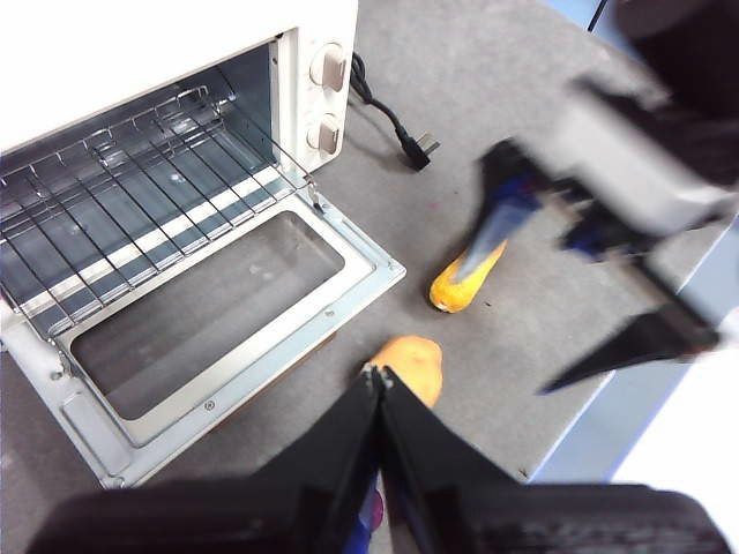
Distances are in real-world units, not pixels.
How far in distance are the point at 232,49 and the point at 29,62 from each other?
0.131 metres

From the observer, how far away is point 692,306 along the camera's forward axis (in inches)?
10.30

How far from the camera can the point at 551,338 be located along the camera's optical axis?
1.706 ft

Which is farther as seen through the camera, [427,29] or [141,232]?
[427,29]

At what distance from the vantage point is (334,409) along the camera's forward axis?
0.104 meters

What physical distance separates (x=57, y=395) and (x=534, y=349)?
1.334ft

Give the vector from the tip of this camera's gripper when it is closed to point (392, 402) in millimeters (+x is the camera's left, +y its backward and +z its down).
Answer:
(-2, 16, -4)

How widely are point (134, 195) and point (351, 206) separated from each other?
0.219 metres

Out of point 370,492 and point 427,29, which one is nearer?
point 370,492

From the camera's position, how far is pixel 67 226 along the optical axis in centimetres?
48.4

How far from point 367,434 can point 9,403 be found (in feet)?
1.442

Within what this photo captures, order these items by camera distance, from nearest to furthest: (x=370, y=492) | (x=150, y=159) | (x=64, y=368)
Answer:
(x=370, y=492)
(x=64, y=368)
(x=150, y=159)

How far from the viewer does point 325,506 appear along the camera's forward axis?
68 mm

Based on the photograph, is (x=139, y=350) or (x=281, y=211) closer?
(x=139, y=350)

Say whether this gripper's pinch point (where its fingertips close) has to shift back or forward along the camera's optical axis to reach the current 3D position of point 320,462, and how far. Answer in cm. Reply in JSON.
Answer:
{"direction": "back", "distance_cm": 3.9}

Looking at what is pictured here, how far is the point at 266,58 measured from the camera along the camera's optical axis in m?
0.432

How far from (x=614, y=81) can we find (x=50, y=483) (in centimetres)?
82.8

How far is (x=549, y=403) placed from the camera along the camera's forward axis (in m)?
0.482

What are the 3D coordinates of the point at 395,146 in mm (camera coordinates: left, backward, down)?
(-21, -638, -161)

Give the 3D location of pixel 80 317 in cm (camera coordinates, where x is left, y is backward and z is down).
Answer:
(23.6, -41.8, 3.2)

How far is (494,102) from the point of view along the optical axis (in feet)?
2.328

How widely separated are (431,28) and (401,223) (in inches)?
14.96

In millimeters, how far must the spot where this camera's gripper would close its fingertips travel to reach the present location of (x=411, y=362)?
304

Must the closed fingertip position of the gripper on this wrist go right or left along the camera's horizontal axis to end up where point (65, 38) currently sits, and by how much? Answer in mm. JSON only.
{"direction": "left", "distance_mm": 174}

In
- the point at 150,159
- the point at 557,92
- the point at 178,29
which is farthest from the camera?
the point at 557,92

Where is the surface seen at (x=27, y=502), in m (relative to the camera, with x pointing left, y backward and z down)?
(0.258, -0.385, 0.166)

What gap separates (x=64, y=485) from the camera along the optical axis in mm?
395
